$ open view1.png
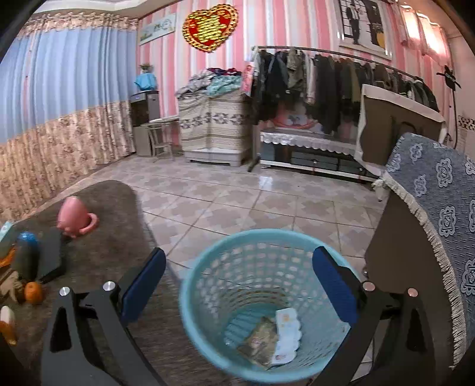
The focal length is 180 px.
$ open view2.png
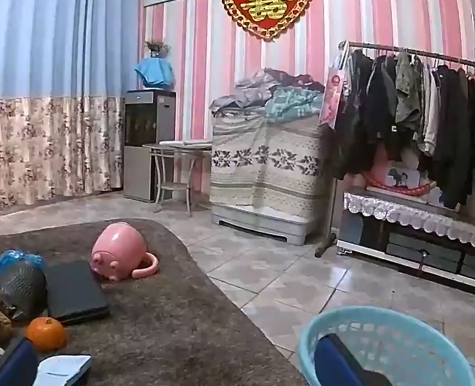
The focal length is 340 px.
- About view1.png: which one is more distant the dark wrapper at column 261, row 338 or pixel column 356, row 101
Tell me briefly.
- Pixel column 356, row 101, it's more distant.
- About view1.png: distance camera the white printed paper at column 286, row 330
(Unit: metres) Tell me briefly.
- About 0.32 metres from the camera.
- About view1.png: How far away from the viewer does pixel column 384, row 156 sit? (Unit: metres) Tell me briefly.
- It's 1.26 metres away.
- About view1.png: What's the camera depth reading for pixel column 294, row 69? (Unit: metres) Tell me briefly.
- Around 1.24 metres.
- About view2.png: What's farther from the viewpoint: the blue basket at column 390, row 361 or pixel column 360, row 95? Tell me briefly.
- pixel column 360, row 95
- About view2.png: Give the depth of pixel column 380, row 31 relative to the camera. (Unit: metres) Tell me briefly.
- 2.14 metres, roughly.
